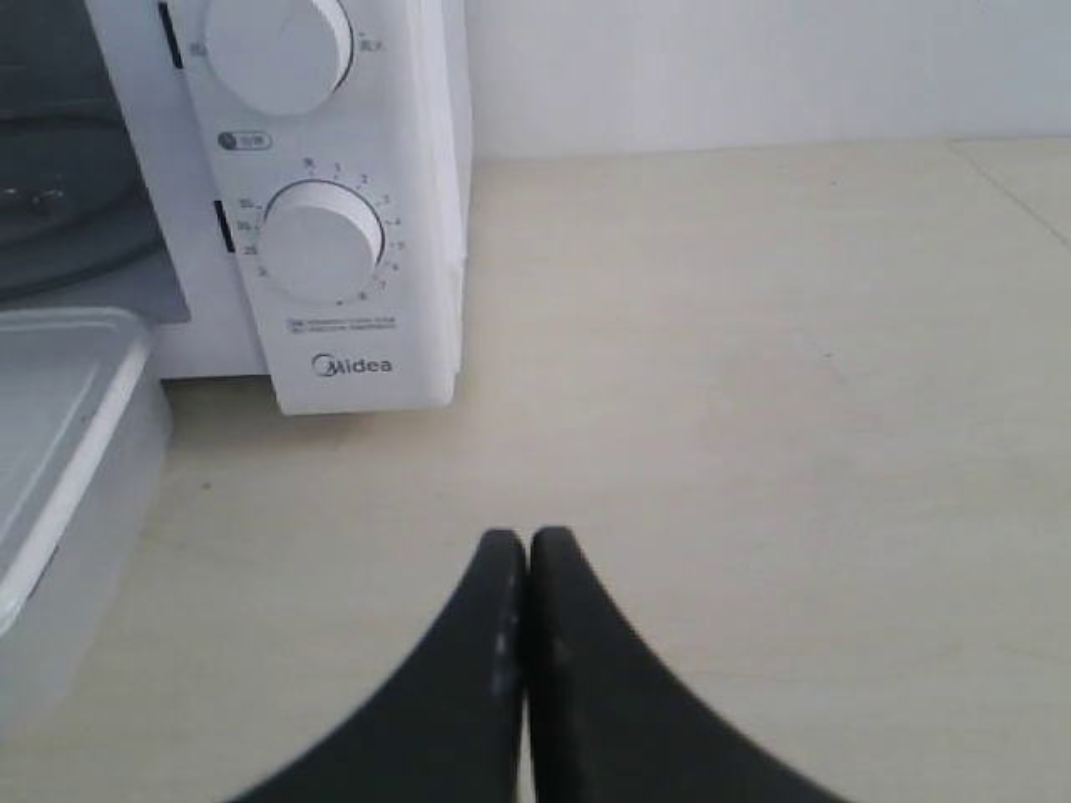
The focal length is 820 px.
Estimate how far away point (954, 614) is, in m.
0.305
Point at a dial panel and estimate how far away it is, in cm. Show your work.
Pixel: (327, 235)
Edge pixels: (260, 242), (382, 242)
Span in pixels = 382 − 260 = 122 px
True span ≈ 4.6 cm
Distance = focal length × true span ÷ span in pixels = 820 × 4.6 ÷ 122 = 30.9 cm
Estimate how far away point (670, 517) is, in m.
0.348
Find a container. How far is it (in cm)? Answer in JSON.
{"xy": [59, 469], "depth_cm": 29.4}
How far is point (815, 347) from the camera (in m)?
0.442
